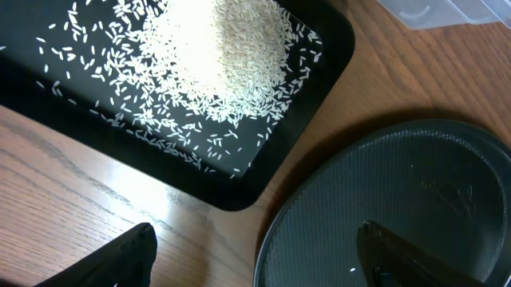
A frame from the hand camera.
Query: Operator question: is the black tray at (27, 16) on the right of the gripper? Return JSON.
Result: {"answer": false}
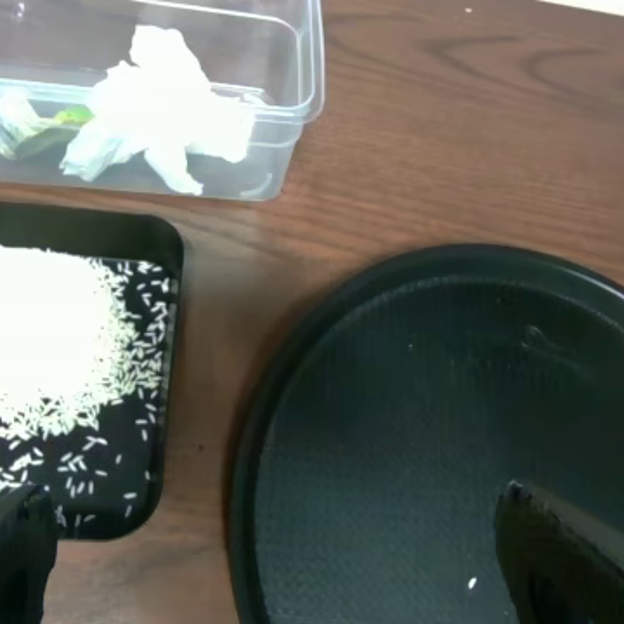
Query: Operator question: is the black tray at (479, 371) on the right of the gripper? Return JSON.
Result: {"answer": true}
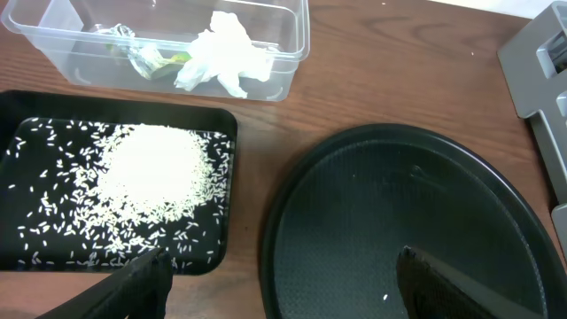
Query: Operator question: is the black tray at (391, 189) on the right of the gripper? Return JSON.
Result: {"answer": true}
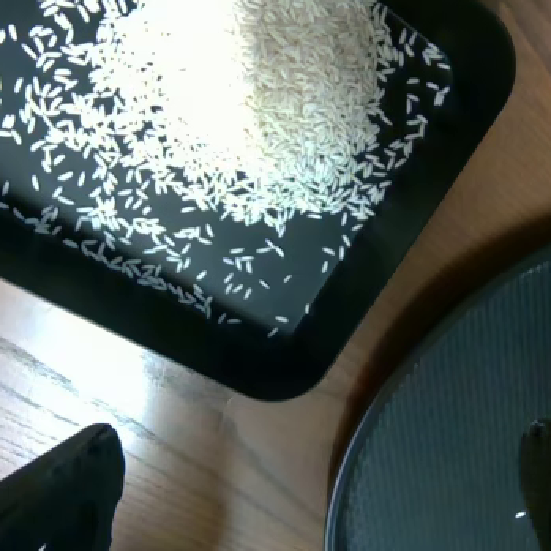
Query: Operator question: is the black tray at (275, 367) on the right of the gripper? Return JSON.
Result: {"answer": false}
